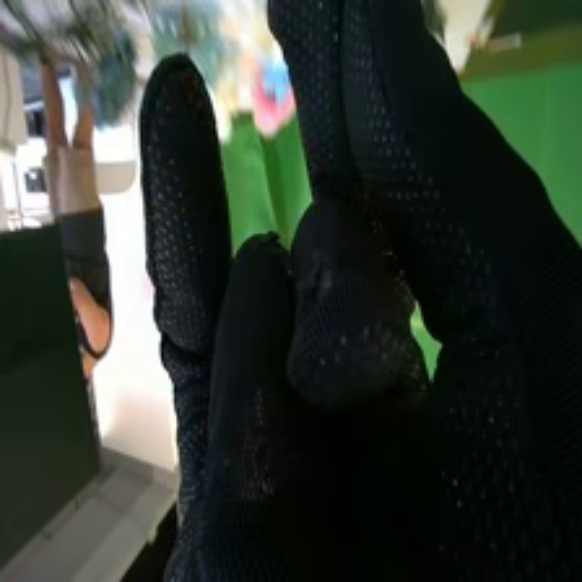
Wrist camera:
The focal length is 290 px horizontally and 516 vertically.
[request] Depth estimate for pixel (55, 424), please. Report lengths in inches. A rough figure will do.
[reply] Approximately 26 inches.
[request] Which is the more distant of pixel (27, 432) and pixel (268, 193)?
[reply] Pixel (268, 193).
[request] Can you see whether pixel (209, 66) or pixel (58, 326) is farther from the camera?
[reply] Pixel (58, 326).
